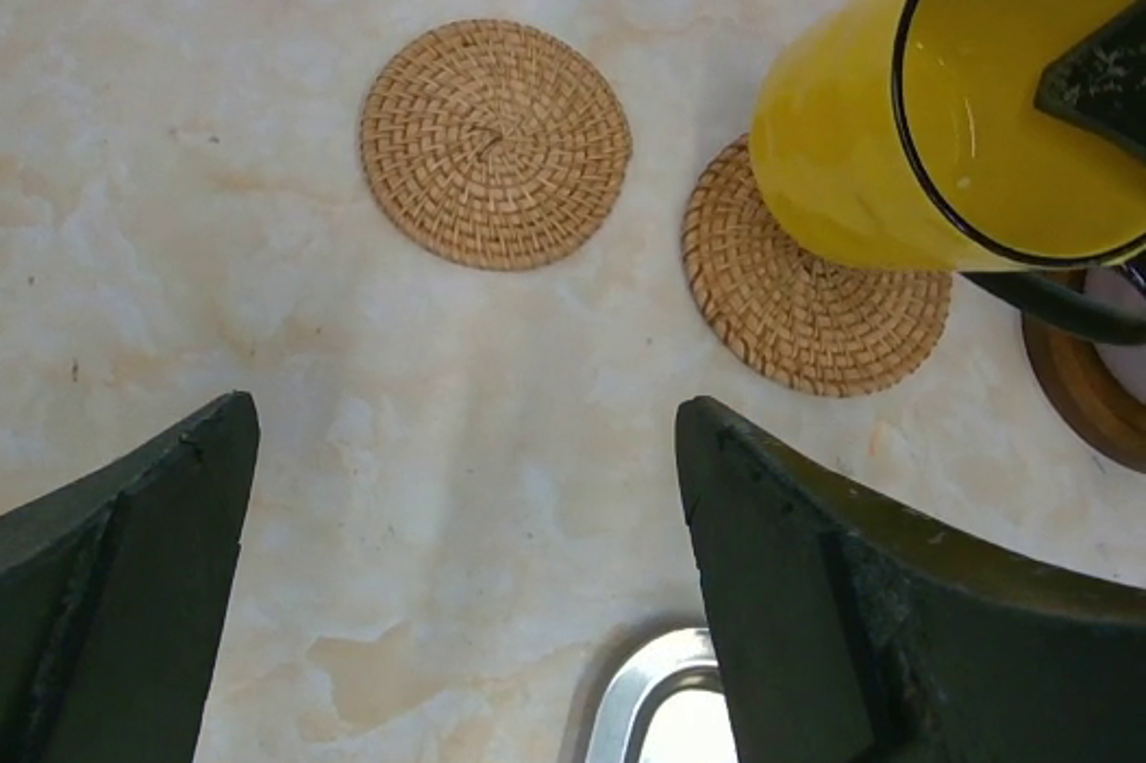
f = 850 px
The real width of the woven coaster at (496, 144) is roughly 3.8 inches.
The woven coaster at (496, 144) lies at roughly 12.1 inches from the camera.
